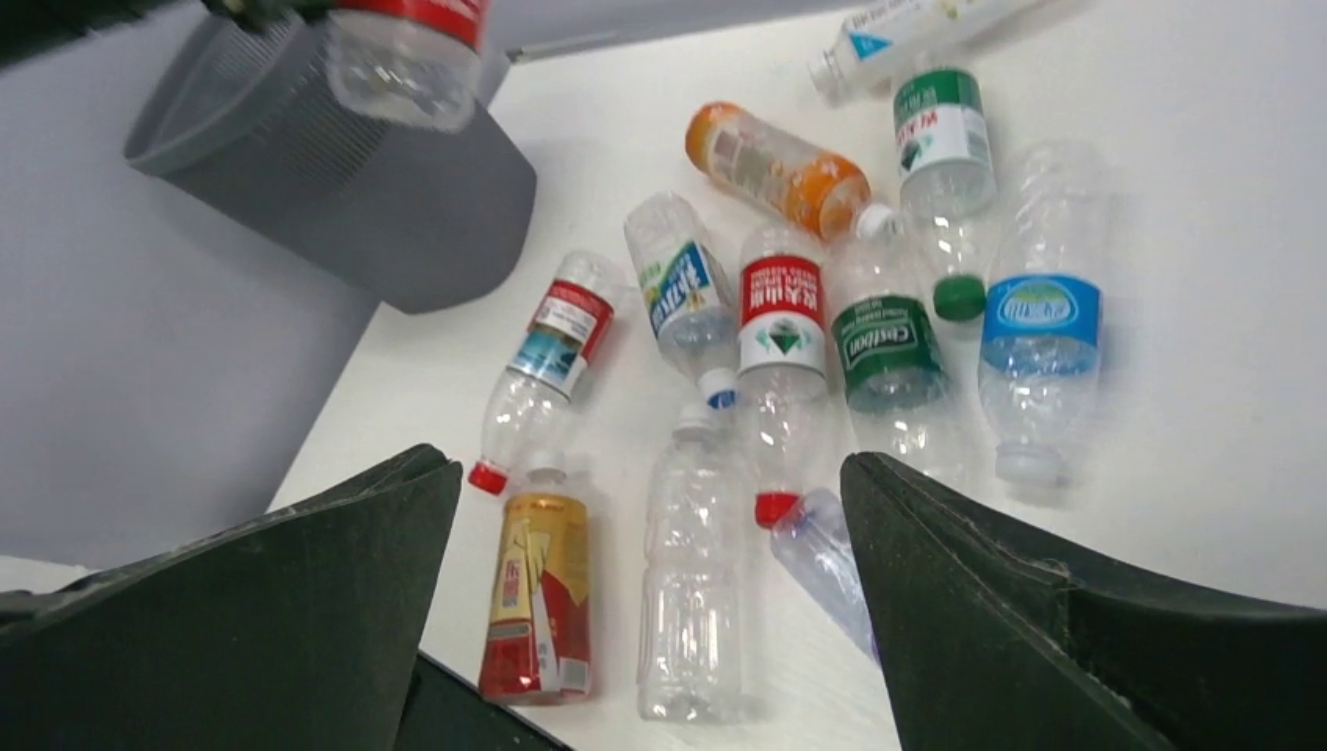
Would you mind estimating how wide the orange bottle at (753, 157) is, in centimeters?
5.4 centimeters

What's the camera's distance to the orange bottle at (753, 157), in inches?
20.8 inches

